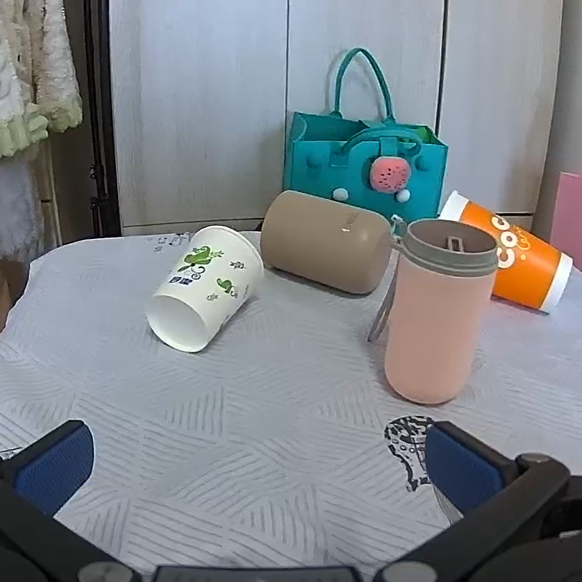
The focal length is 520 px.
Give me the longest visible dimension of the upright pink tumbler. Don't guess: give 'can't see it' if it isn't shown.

0.124 meters

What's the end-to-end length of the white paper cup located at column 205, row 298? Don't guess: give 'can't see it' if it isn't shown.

0.102 meters

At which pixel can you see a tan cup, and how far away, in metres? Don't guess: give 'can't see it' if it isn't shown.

column 328, row 251, 0.443 meters

